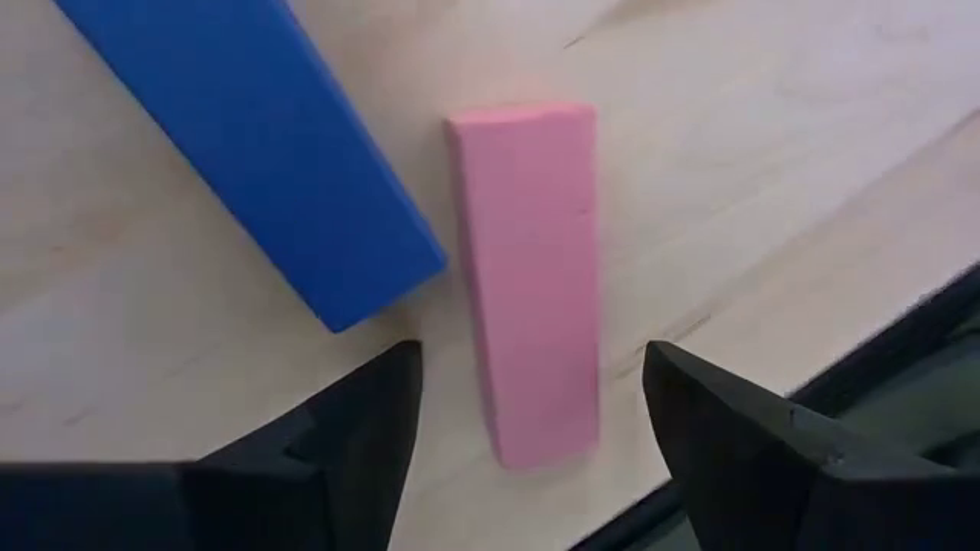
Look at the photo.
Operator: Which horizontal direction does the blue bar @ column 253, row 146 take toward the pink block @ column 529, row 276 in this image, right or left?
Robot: right
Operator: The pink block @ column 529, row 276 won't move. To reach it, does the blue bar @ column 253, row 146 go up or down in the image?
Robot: down
